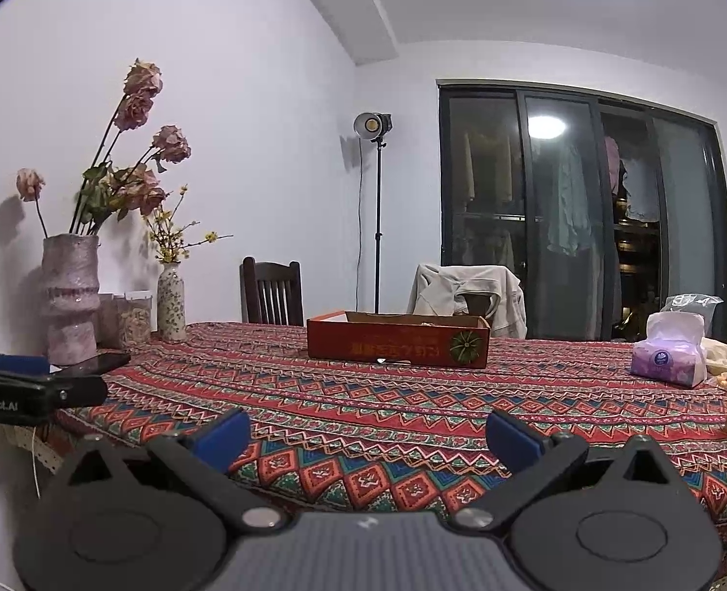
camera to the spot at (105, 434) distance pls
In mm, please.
Looks like 287 millimetres.
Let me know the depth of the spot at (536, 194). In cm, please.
Around 224.1 centimetres.
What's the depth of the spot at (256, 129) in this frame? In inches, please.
The camera is 50.8 inches from the spot at (256, 129).
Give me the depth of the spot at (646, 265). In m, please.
Roughly 2.621 metres.
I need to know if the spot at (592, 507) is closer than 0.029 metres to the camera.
no
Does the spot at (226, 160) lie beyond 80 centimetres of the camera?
yes
